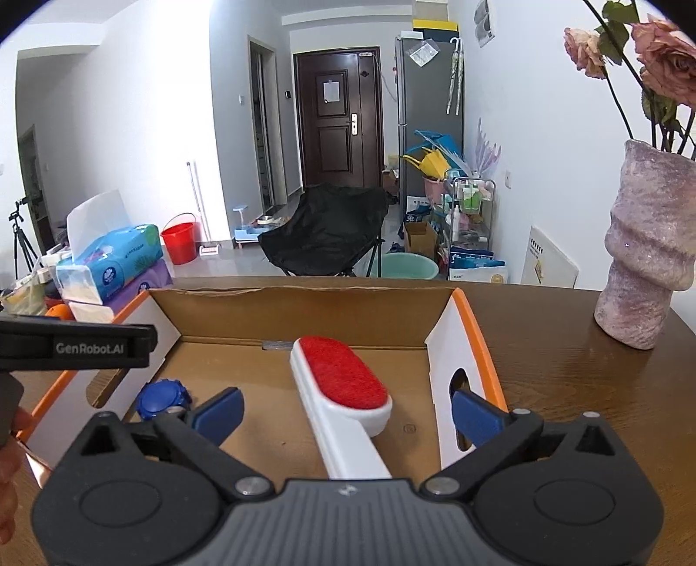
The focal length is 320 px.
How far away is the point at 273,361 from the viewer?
1.026ft

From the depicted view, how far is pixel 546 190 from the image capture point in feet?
3.37

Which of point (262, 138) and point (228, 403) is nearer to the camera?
point (228, 403)

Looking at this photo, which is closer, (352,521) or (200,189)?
(352,521)

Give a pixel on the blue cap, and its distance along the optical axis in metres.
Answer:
[162, 397], 0.248 metres

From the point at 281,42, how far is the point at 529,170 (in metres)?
3.84

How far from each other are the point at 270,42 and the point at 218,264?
2826 millimetres

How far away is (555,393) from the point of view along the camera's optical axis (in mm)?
253

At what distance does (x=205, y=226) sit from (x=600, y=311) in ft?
9.47

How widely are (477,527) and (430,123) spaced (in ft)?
9.61

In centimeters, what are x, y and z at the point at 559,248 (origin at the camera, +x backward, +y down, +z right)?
(-95.9, -23.5, 74.6)

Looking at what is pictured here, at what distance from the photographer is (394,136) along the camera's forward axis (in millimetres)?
3932

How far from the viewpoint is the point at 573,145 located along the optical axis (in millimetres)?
760

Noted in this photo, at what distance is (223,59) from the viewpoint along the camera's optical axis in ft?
6.49

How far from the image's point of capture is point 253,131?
284.6 cm

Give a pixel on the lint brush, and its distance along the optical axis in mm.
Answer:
[343,384], 213 mm

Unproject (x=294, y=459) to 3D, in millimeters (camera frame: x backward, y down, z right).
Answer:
(-221, 107, -41)

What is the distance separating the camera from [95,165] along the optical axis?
2315mm

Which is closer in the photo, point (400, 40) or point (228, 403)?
point (228, 403)
